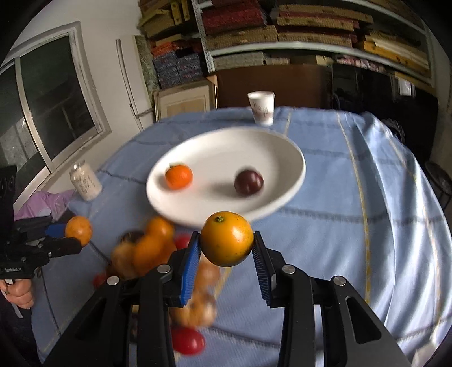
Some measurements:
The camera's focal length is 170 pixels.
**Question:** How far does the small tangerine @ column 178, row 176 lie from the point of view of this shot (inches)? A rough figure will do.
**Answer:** The camera is 10 in from the small tangerine @ column 178, row 176.

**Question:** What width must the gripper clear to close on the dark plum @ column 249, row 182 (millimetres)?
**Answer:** Around 39 mm across.

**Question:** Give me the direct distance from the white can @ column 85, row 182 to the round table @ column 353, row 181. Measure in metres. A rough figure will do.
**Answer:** It's about 0.55 m.

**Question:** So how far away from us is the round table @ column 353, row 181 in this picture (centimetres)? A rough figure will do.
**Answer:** Roughly 24 cm from the viewpoint.

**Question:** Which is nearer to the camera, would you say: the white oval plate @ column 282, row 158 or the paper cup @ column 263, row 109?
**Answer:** The white oval plate sits closer.

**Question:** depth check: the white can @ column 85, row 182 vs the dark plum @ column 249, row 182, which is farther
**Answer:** The white can is deeper.

